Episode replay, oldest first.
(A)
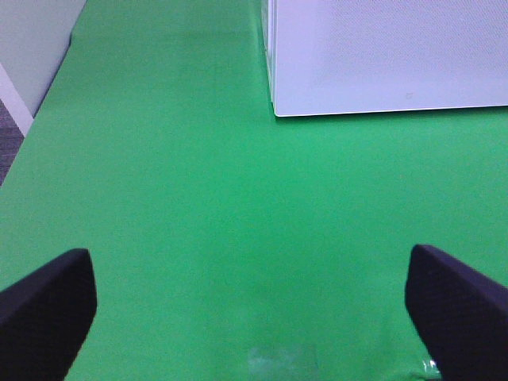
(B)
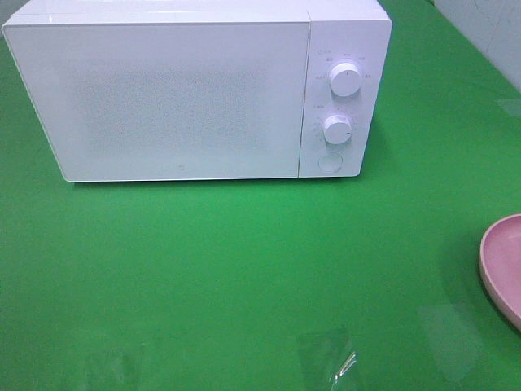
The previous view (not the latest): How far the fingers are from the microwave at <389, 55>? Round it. 44 centimeters.
